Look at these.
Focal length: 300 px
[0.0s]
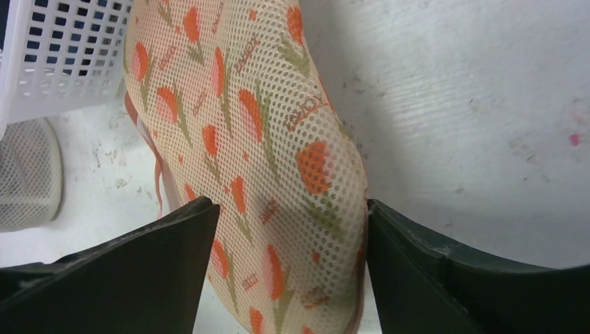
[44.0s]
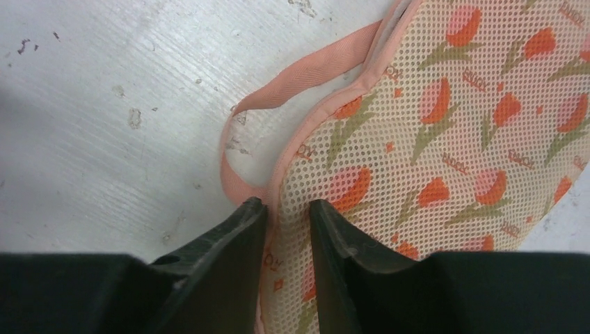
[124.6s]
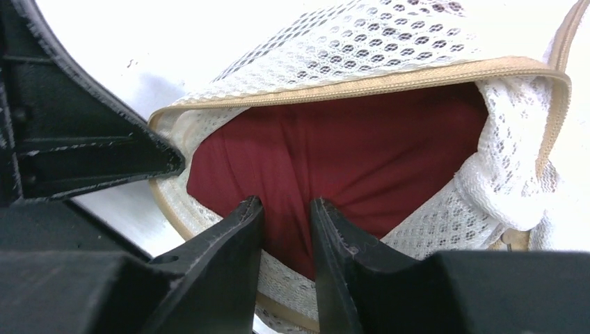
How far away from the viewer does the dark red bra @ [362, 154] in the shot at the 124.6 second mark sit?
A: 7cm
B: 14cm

B: 14cm

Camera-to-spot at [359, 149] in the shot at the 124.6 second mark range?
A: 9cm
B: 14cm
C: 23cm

B: 14cm

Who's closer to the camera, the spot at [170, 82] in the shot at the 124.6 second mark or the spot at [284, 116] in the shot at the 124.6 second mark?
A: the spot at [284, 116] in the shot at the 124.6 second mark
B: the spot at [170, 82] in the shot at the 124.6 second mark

A: the spot at [284, 116] in the shot at the 124.6 second mark

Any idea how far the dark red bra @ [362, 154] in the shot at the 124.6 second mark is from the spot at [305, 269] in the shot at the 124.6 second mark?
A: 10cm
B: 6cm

B: 6cm

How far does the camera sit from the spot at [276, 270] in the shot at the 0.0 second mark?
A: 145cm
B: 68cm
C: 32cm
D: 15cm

D: 15cm

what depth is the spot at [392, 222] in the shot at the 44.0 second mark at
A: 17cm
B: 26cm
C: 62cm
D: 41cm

A: 17cm

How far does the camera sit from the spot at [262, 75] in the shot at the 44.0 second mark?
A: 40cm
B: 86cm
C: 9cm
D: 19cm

D: 19cm

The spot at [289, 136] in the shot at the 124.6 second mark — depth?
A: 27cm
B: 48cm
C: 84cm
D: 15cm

D: 15cm

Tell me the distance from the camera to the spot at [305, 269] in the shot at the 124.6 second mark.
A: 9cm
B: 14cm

B: 14cm

